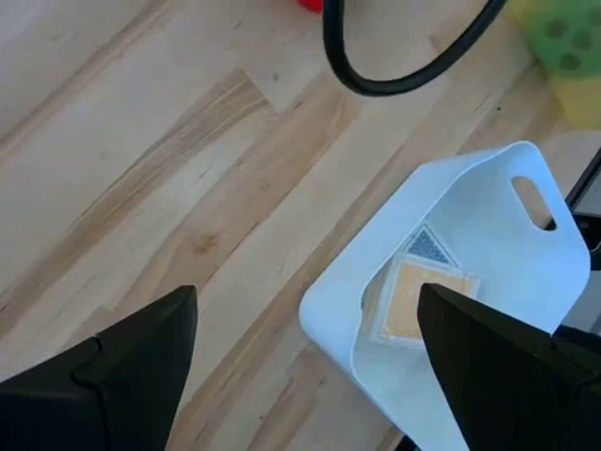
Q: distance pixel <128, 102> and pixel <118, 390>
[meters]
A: 0.209 m
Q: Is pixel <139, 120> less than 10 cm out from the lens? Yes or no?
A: no
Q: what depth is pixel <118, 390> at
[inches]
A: 2.4 in
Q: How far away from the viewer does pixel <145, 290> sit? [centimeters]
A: 24.7 cm
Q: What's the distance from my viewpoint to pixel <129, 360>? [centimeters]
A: 6.6 cm
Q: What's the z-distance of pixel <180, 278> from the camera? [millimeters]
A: 256 mm
